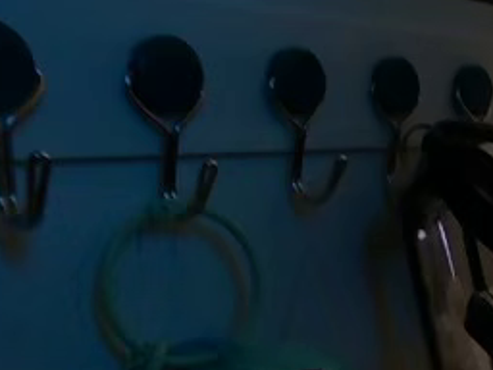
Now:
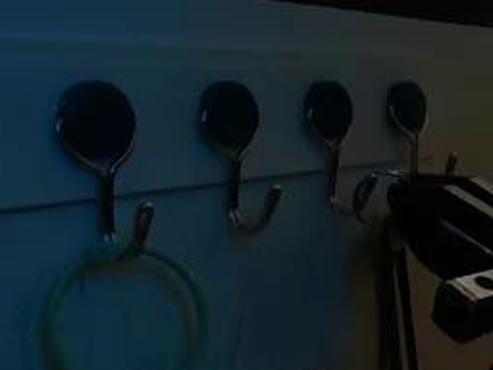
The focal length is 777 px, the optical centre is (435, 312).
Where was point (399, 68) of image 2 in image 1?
[468, 51]
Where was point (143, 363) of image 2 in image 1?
[196, 327]
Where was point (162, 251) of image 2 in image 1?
[222, 214]
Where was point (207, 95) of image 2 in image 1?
[275, 60]
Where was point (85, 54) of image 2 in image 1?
[159, 9]
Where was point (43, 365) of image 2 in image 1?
[97, 319]
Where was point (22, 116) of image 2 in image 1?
[92, 64]
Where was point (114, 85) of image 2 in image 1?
[185, 43]
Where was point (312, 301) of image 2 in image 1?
[367, 281]
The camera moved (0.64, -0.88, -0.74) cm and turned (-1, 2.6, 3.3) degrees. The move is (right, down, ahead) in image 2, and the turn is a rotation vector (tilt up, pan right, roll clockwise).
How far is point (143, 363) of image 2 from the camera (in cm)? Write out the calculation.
In image 1: (196, 327)
Lens distortion: small
Corrected for the turn = (196, 327) rotated by (1, -2.6, -3.3) degrees = (158, 329)
Parallax in y = 329 - 363 = -34 px
Pixels from centre = 329 - 312 = 17 px
Depth = (focal length × move down - pixels from centre × move ahead) / parallax = (777 × (-0.88) - 17 × (-0.74)) / (-34) = (-683.76 - (-12.58)) / (-34) = -671.18 / (-34) = 19.7 cm
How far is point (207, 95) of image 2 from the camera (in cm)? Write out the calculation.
In image 1: (275, 60)
Lens distortion: small
Corrected for the turn = (275, 60) rotated by (1, -2.6, -3.3) degrees = (222, 53)
Parallax in y = 53 - 95 = -42 px
Pixels from centre = 53 - 312 = -259 px
Depth = (focal length × move down - pixels from centre × move ahead) / parallax = (777 × (-0.88) - (-259) × (-0.74)) / (-42) = (-683.76 - 191.66) / (-42) = -875.42 / (-42) = 20.8 cm
